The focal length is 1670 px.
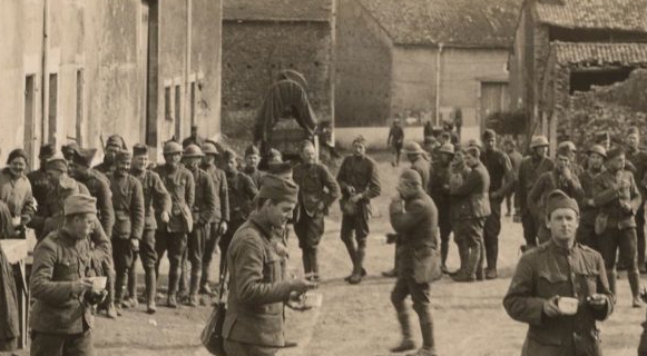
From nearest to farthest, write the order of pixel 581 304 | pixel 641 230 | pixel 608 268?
pixel 581 304, pixel 608 268, pixel 641 230

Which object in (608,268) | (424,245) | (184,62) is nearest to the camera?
(424,245)

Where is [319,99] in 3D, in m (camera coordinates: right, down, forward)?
(-0.16, -2.78, 59.11)

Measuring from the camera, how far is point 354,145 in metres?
24.0

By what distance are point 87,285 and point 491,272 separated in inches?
482

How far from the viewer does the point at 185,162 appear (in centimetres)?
2142

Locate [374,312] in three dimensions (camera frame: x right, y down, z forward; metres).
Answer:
(0.64, 1.68, 20.91)

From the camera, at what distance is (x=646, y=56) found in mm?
45700

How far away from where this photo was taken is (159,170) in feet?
69.3

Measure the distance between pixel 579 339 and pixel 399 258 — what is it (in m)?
6.53

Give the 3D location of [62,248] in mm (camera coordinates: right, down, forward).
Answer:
(-1959, 531, 12521)

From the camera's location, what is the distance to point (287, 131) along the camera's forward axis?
1564 inches

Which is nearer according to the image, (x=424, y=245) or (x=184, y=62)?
(x=424, y=245)

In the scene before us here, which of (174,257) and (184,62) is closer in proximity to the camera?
(174,257)

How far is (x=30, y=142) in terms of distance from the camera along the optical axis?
2328 cm

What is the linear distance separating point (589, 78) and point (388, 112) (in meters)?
19.7

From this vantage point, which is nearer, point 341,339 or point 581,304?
point 581,304

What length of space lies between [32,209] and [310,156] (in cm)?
575

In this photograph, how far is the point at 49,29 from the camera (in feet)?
78.8

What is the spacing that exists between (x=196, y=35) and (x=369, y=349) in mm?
23213

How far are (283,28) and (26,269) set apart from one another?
4329 cm

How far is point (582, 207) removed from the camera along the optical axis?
68.3 ft

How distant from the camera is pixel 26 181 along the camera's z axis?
708 inches
